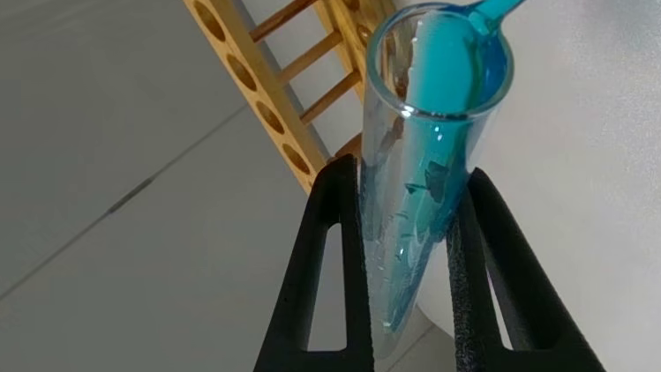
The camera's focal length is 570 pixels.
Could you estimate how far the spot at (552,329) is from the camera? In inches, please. 3 inches.
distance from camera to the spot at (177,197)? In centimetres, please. 53 centimetres.
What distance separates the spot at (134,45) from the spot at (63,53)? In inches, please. 2 inches.
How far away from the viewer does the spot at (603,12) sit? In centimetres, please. 20 centimetres.
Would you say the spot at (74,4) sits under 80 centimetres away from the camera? Yep.
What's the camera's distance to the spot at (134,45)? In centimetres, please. 47 centimetres.
